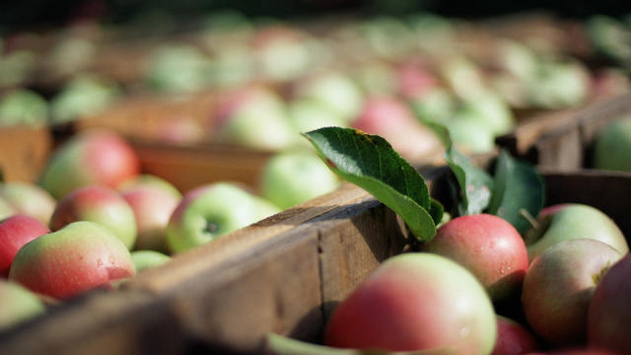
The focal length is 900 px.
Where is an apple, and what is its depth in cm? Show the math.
Pixel: (72, 260)
Edges: (10, 271), (128, 251)
Apparent size = sqrt((128 - 10)**2 + (271 - 251)**2) = 120 px
Actual size ~ 6.6 cm
Depth = focal length * actual size / apparent size = 900 * 6.6 / 120 = 49.5 cm
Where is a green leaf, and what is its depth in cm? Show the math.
Pixel: (378, 175)
Edges: (320, 128), (435, 226)
Apparent size = sqrt((435 - 320)**2 + (226 - 128)**2) = 151 px
Actual size ~ 8.6 cm
Depth = focal length * actual size / apparent size = 900 * 8.6 / 151 = 51.3 cm
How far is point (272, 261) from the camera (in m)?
0.437
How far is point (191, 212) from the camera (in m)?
0.624
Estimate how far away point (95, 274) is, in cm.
49.6
